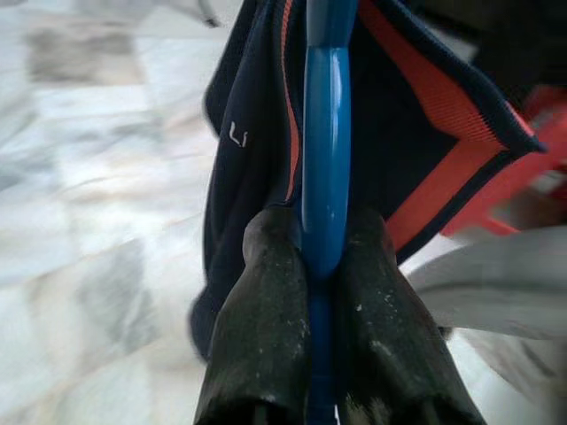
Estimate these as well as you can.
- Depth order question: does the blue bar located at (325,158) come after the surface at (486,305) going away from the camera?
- No
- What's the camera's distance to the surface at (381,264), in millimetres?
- Looks like 68 millimetres.
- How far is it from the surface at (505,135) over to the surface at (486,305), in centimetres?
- ~31.2 centimetres
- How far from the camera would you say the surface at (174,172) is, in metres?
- Roughly 0.921 metres from the viewpoint.
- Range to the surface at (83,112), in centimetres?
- It's 95.4 centimetres away.
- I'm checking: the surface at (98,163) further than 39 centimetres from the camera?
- Yes
